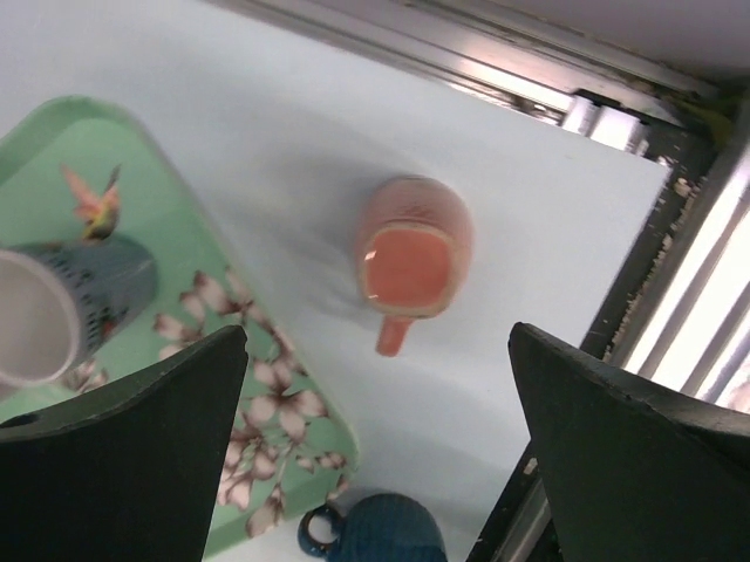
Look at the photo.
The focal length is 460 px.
Rotate the picture so its right edge becomes the top. Is the dark handle now below or above the tan mug @ <415, 240>?
1: above 2: below
2: below
From the camera's angle, does the dark handle head right if it's pushed at the tan mug @ <415, 240>?
1: no 2: yes
2: yes
